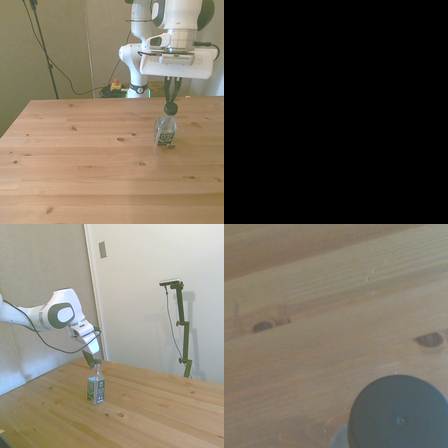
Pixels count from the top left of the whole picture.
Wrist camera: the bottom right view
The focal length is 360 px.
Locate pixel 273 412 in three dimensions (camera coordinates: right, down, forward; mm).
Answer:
(-56, 69, 320)

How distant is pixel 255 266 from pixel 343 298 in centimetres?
9.4

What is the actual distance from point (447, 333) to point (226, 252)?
0.23 metres

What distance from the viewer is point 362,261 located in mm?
358

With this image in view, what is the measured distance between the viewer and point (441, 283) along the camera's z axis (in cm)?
35.2

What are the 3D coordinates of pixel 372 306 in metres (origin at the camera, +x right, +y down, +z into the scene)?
(0.035, -0.029, 0.346)

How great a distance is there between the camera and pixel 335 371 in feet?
1.08

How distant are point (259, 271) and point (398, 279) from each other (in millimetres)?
139

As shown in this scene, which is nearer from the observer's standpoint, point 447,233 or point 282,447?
point 282,447

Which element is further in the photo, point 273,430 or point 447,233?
point 447,233

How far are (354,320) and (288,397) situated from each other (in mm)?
95

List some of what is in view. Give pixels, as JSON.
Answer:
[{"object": "cap", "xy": [402, 423]}]

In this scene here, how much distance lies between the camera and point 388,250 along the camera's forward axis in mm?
361

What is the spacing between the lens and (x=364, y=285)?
1.153 ft

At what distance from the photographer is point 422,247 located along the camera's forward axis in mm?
362

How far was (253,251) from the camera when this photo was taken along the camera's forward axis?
0.36 meters

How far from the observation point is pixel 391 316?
34.3 cm
